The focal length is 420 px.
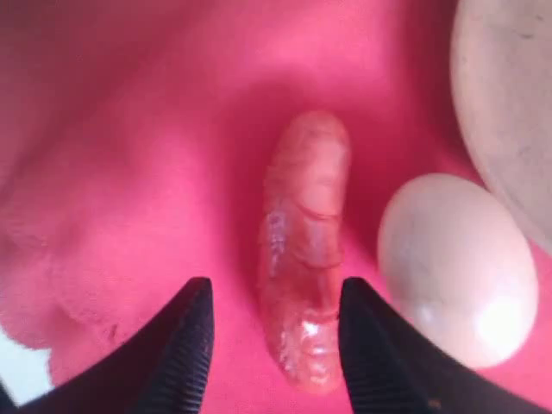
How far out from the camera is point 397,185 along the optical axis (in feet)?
0.489

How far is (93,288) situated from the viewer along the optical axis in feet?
0.538

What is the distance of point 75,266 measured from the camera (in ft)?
0.539

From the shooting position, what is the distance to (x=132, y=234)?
162 mm

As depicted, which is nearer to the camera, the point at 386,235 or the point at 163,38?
the point at 386,235

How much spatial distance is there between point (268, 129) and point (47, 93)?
88mm

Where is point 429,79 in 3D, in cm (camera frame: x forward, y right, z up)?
(14.7, 5.3, 3.8)

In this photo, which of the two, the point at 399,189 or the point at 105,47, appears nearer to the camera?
the point at 399,189

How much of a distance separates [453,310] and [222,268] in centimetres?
7.9

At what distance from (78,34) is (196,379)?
5.31 inches

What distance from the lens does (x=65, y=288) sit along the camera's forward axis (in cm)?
16.5

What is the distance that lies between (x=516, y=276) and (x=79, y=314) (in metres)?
0.151

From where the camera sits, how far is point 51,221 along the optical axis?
6.45 inches

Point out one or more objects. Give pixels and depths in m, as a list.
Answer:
- sausage [303, 216]: 0.136 m

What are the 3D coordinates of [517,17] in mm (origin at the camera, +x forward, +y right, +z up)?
(138, 78, 56)

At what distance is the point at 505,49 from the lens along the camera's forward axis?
13.8 cm

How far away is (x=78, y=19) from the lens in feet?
0.538
